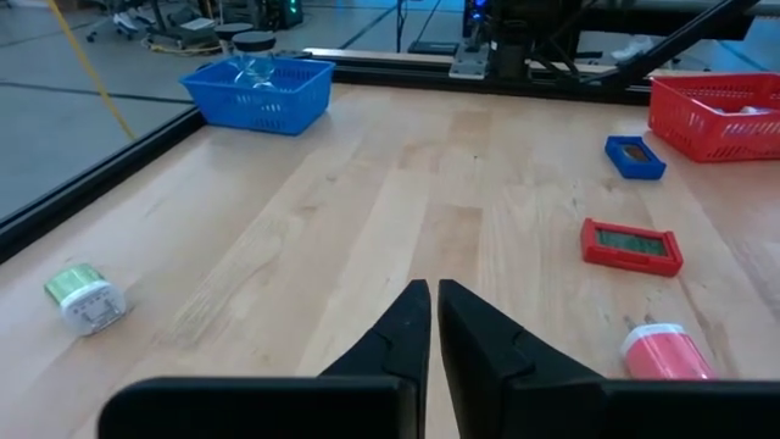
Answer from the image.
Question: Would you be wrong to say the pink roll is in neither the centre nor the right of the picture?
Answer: Yes.

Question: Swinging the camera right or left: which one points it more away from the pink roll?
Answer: Left.

